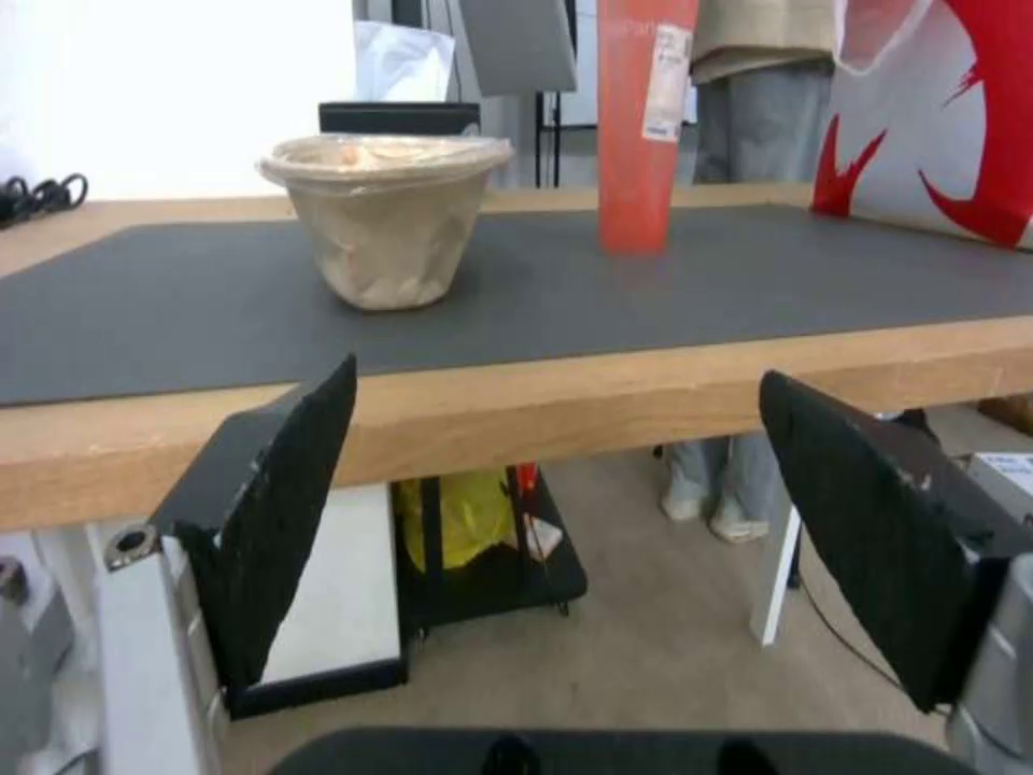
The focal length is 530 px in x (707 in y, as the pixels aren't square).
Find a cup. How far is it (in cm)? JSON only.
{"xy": [640, 129], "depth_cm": 39.4}
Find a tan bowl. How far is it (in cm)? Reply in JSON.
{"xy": [387, 216], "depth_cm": 26.1}
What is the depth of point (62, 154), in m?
0.71
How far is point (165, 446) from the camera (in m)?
0.19
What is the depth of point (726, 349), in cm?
26.5
